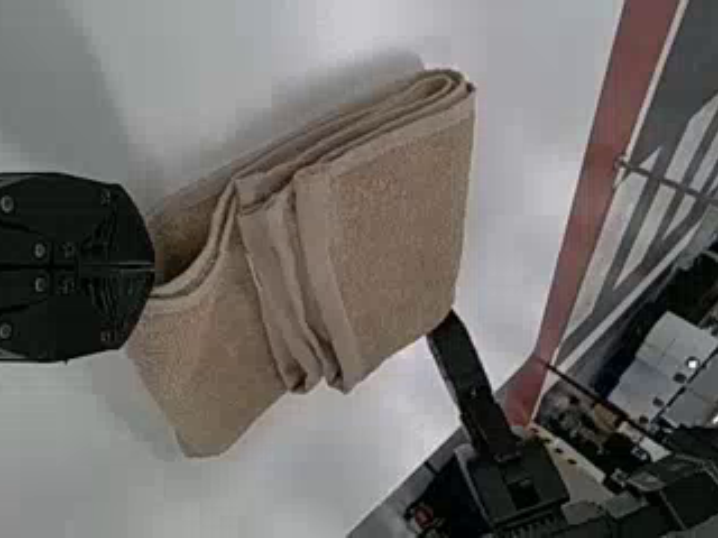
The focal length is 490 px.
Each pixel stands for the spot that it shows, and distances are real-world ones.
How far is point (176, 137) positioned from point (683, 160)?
511.4cm

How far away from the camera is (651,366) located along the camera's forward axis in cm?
818.1

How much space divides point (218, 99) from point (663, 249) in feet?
23.051

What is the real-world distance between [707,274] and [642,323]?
1178mm

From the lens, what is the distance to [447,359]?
0.367 metres

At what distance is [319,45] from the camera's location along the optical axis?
0.769 feet

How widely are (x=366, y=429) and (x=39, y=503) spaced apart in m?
0.351

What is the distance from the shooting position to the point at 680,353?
311.99 inches

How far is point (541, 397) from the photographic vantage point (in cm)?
609.7

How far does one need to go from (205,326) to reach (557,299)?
431.4cm

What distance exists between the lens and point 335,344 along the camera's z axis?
0.285 m

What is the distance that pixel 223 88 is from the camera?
0.212 metres

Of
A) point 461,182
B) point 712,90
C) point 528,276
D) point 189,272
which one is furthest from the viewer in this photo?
point 712,90

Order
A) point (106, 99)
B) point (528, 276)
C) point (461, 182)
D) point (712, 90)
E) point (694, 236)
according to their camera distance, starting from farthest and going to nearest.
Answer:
point (694, 236), point (712, 90), point (528, 276), point (461, 182), point (106, 99)

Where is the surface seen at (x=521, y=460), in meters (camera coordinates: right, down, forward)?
(0.109, 0.130, 0.338)

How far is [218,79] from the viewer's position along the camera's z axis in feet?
0.681

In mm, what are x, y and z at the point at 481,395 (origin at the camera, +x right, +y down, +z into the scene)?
(89, 93, 367)

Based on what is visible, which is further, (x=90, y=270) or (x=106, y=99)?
(x=106, y=99)

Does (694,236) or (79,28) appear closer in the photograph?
(79,28)

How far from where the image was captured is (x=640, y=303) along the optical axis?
286.74 inches

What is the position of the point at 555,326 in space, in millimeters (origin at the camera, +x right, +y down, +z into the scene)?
(1806, 530, 4673)

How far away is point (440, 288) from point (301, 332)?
0.115 metres

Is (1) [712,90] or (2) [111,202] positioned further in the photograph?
(1) [712,90]
